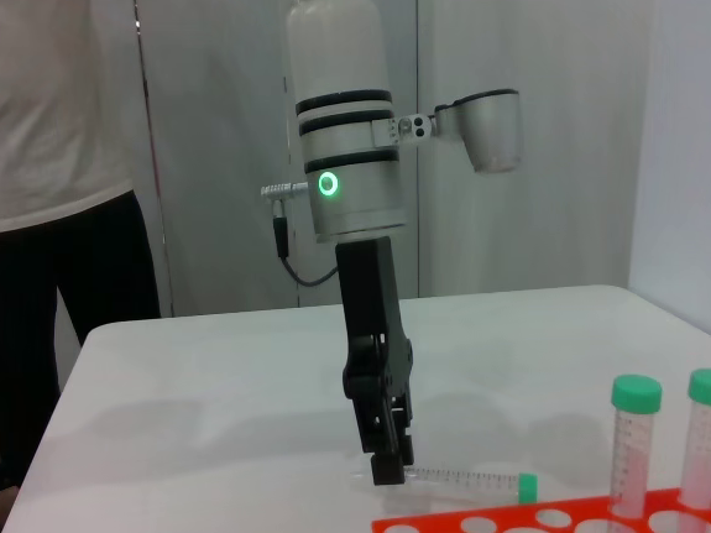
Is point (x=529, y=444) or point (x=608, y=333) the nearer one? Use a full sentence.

Measured from the camera, the closer of point (x=529, y=444) and point (x=608, y=333) is point (x=529, y=444).

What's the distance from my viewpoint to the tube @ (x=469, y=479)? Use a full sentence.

The distance between the lens and the tube @ (x=469, y=479) is 18.8 in.

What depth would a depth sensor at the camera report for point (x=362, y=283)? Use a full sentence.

The depth of point (x=362, y=283) is 15.6 in.

